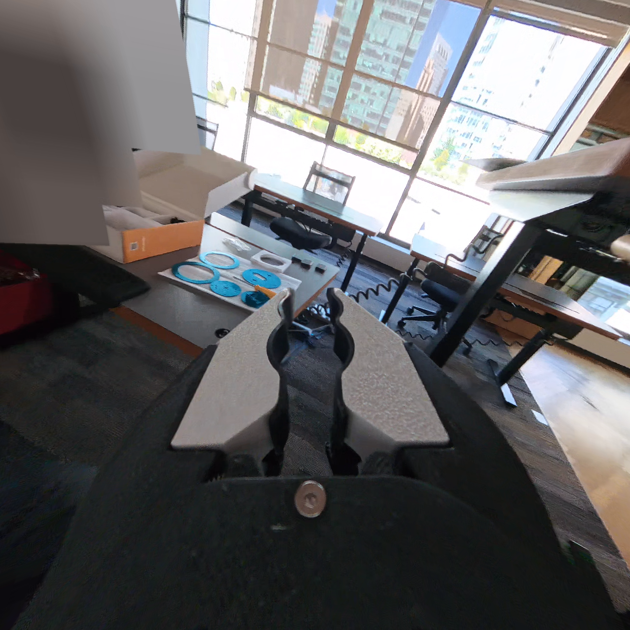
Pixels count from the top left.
So how far is the red box @ (20, 293) from the point at (315, 224), in inches?
Approximately 60.8 in.
So how far is the point at (379, 425) from the grey table @ (177, 306), in inches?
Approximately 24.0 in.
So how far is the point at (610, 31) from the point at (284, 402), in inches?
Approximately 166.3 in.
So how far is the point at (195, 365) from the point at (551, 559), in inches?
Approximately 3.7 in.
